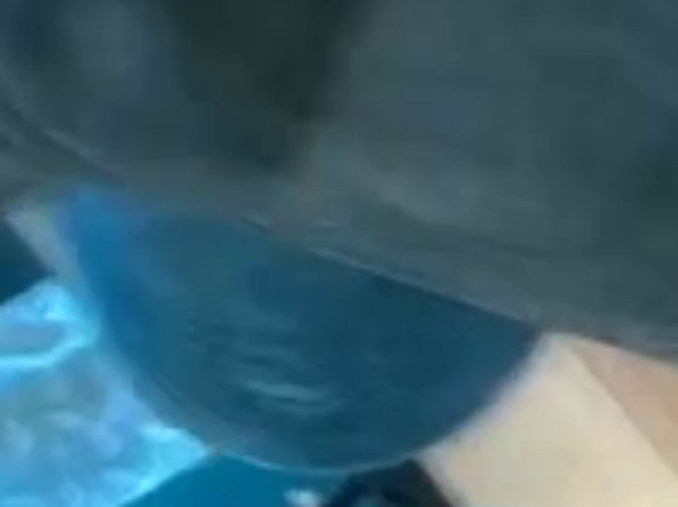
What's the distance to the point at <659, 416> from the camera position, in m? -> 0.189 meters.
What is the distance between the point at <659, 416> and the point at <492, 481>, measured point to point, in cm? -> 5.6 centimeters.
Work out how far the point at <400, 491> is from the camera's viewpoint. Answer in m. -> 0.254 meters.
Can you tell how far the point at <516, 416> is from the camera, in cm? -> 22.2 centimeters.
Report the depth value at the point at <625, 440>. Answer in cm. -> 19.8 centimeters.
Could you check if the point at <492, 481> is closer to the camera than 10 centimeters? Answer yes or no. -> No.
